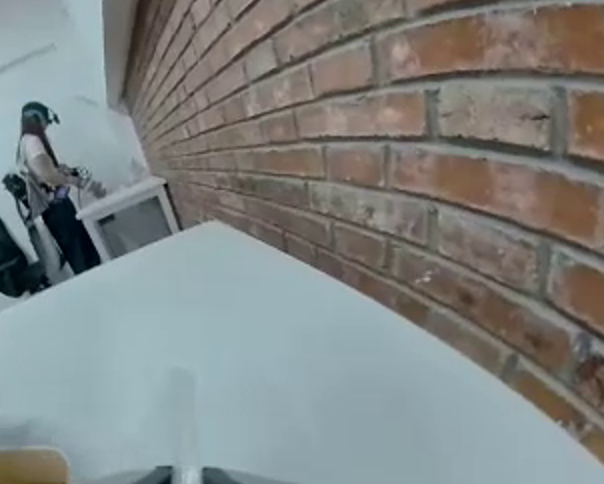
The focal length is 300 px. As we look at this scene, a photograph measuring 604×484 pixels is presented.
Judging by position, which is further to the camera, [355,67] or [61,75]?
[61,75]

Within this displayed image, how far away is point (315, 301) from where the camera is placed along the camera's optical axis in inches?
13.21

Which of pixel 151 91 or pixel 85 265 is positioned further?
pixel 85 265

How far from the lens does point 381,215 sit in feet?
1.43

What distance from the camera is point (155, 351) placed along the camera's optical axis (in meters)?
0.28

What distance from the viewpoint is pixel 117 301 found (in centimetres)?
39.7

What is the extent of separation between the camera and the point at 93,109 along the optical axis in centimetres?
215.8

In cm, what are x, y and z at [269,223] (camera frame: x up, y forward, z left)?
(4.7, 75.3, 7.7)

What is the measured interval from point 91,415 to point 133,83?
1988 mm

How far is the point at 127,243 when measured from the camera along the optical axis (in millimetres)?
1991

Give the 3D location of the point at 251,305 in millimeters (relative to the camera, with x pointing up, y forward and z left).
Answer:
(-71, 343, 56)

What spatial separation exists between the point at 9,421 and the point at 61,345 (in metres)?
0.14

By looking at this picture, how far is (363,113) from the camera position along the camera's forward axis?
402mm

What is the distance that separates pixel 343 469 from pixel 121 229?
222.2cm

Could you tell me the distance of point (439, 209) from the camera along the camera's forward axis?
35.5 cm

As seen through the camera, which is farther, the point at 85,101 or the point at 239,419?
the point at 85,101

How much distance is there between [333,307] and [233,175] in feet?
2.06

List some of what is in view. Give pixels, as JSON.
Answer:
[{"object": "thin clear sheet", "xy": [177, 449]}]
